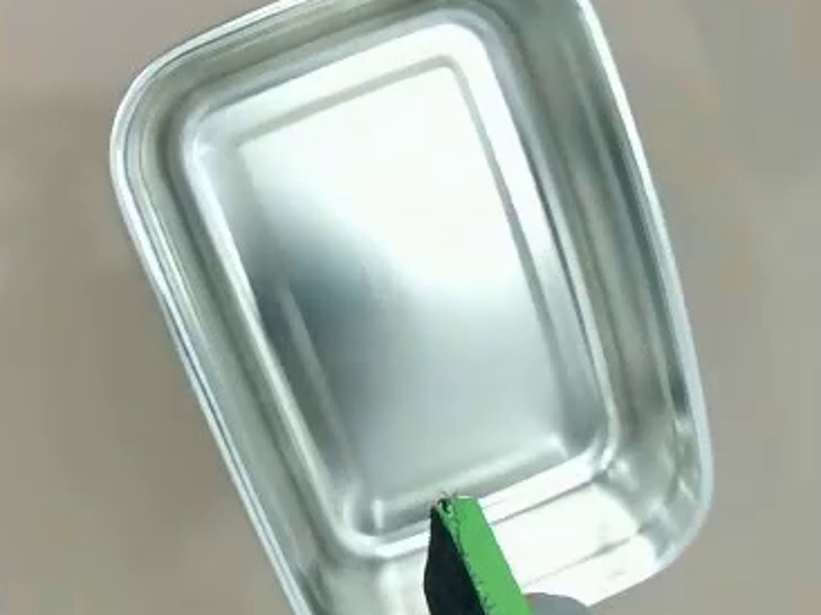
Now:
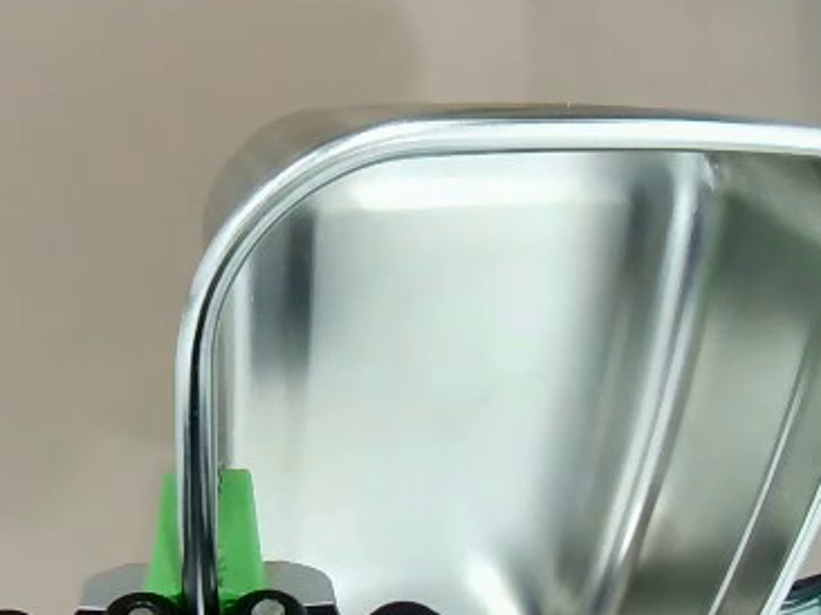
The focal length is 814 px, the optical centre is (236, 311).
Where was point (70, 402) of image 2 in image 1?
out of view
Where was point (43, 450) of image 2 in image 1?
out of view
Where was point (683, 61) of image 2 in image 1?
out of view
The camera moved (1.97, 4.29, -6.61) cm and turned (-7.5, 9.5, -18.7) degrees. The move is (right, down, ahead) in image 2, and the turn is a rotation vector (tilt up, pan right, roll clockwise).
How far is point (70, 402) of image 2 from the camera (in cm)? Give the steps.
In image 1: out of view, so can't triangulate
Depth by eye: about 36.3 cm
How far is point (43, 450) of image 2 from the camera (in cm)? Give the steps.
In image 1: out of view, so can't triangulate
Depth by eye: about 37.3 cm
